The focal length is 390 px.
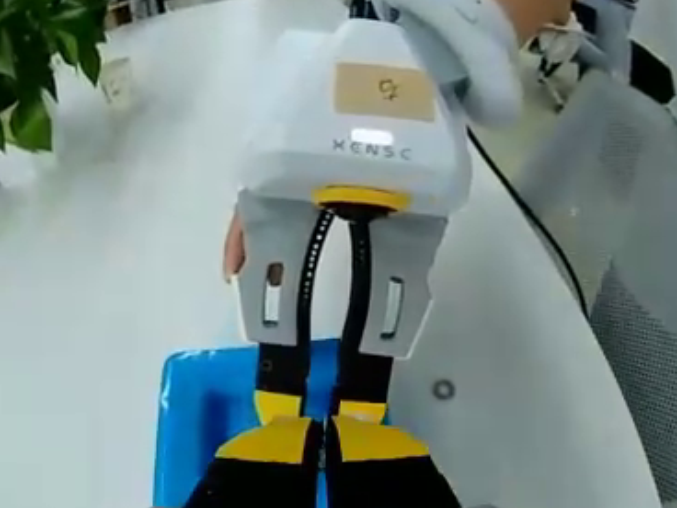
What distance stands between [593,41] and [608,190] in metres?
2.33

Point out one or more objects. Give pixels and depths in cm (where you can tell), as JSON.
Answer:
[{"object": "washer", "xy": [444, 392], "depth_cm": 24.1}, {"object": "potted plant", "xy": [0, 56]}]

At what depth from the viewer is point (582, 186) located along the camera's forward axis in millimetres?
321

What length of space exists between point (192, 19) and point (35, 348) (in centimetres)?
121.5

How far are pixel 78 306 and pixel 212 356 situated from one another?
0.593ft

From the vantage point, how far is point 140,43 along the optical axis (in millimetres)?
917

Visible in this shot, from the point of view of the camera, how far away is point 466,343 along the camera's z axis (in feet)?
0.87

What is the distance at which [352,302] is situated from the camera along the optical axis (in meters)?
0.16

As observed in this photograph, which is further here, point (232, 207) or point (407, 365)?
point (232, 207)

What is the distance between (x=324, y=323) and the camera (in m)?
0.28

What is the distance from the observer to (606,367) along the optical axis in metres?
0.24

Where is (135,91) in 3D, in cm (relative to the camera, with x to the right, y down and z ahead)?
(-38.8, -31.3, 62.3)

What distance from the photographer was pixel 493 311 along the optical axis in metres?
0.28

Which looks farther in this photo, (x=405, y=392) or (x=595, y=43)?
(x=595, y=43)

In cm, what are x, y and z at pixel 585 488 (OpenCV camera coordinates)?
(16.5, 15.5, 18.1)

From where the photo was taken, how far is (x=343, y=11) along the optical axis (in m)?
0.96

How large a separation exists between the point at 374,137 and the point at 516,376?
0.23 metres

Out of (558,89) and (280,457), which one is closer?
(280,457)
